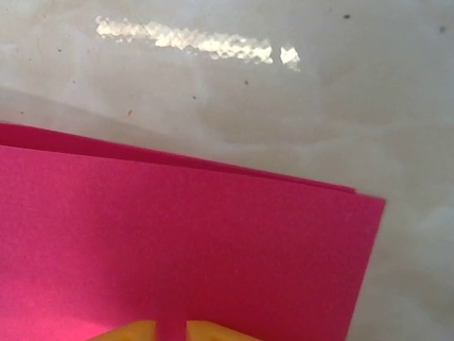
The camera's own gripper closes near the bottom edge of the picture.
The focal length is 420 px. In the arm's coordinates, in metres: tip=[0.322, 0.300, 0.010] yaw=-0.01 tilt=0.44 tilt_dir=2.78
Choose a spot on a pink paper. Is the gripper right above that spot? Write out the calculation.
Pink paper: pixel (74, 238)
Spot straight below the gripper: (172, 339)
Gap right in the image ≈ -0.022 m
Gap up in the image ≈ 0.023 m
Image right, in the arm's axes = (cos(yaw), sin(yaw)) = (cos(-0.01), sin(-0.01)) = (1.000, -0.010)
Image up, in the arm's axes = (-sin(yaw), cos(yaw)) = (0.010, 1.000)
Move = gap right * image right + gap up * image up = -0.022 * (1.000, -0.010) + 0.023 * (0.010, 1.000) = (-0.022, 0.023) m
Goal = tip + move = (0.322, 0.300) + (-0.022, 0.023) = (0.300, 0.323) m
Distance to move = sqrt((-0.022)^2 + 0.023^2) = 0.032 m
Lined up (within 0.02 m)? 0.032 >= 0.02, so no
